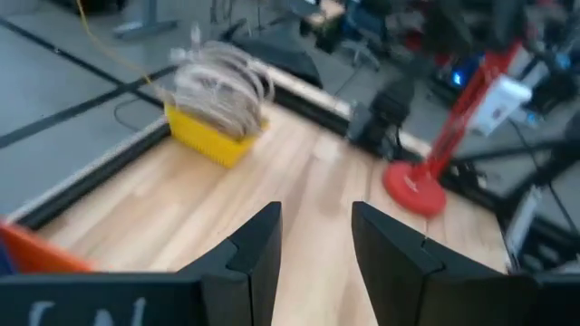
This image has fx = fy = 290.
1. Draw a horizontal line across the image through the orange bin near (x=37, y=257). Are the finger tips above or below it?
above
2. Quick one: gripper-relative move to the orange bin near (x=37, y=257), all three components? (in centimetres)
left 26.4 cm, down 12.9 cm, forward 14.2 cm
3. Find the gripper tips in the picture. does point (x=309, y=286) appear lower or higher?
lower
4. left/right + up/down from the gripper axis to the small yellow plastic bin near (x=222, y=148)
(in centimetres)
left 13.5 cm, down 9.3 cm
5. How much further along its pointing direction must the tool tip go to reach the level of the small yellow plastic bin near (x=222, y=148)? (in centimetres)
approx. 39.8 cm
